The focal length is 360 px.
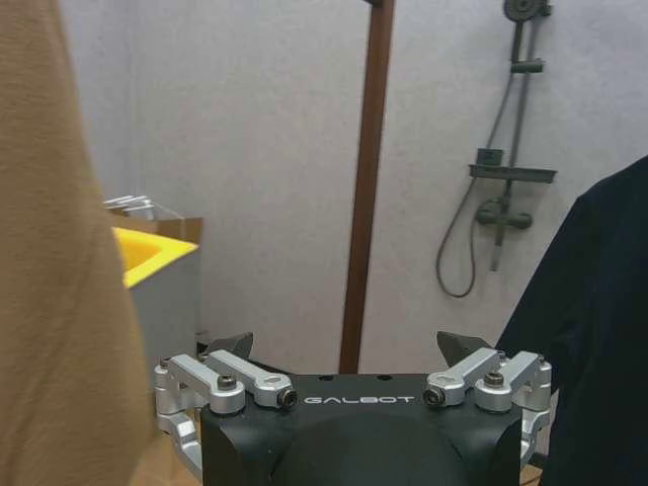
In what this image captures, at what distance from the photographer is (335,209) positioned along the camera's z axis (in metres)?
1.50

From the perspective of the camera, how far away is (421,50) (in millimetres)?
1300

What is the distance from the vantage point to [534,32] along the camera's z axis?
3.772 ft

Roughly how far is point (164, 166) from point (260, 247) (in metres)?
0.64

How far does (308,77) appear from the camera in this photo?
148.5 centimetres

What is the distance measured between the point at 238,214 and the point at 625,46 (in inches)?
59.70

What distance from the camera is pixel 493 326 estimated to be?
4.334 feet

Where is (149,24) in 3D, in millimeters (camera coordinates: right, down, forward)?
(-754, -1001, 1604)

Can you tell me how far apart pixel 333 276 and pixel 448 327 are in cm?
50.0

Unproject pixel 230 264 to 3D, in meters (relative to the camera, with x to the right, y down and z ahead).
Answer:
(-0.414, 0.100, 1.742)

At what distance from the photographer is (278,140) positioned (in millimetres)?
1569

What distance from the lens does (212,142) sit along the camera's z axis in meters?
1.71

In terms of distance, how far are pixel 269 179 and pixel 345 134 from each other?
39.8 cm

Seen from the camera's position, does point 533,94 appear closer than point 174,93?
Yes

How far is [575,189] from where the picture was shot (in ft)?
3.80

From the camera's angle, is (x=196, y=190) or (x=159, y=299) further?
(x=196, y=190)

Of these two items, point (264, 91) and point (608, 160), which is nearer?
point (608, 160)

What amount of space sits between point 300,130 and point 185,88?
584mm

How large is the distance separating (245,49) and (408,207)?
1.01m

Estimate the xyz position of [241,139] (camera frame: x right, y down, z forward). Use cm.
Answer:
(-34.0, -48.7, 164.2)

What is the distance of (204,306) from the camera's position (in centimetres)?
182.0
